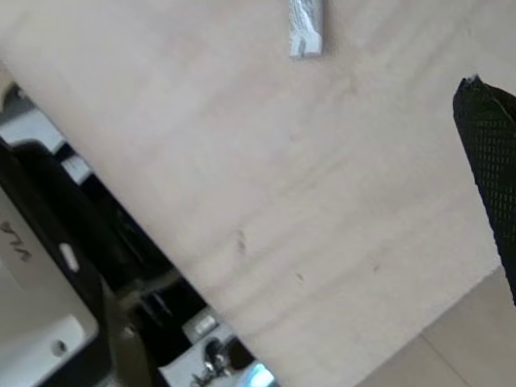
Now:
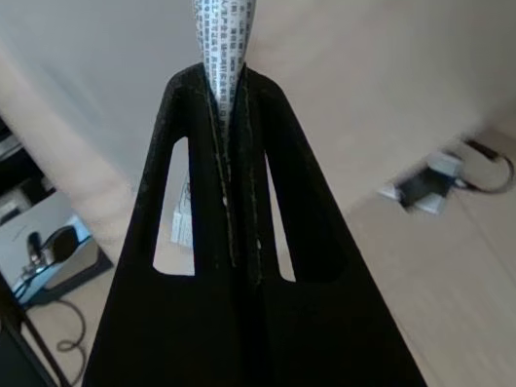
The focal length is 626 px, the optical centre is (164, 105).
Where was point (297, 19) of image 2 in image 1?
[396, 9]
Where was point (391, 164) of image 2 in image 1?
out of view
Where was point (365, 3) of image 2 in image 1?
out of view
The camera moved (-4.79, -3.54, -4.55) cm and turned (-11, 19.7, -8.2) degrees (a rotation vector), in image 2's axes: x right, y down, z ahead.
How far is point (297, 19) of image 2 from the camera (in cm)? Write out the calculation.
Same point in image 1: (396, 9)
Lens distortion: small
With the camera's turn undone = (396, 9) rotated by (11, -19.7, 8.2) degrees = (195, -90)
Disparity in y = -90 − 19 = -109 px
Pixels from centre = -90 − 105 = -195 px
Depth = (focal length × move down − pixels from centre × move ahead) / disparity = (626 × (-3.54) − (-195) × (-4.55)) / (-109) = (-2216.04 − 887.25) / (-109) = -3103.29 / (-109) = 28.5 cm
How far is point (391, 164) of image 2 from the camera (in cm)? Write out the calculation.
Same point in image 1: out of view, so can't triangulate
Estimated depth ≈ 29.2 cm
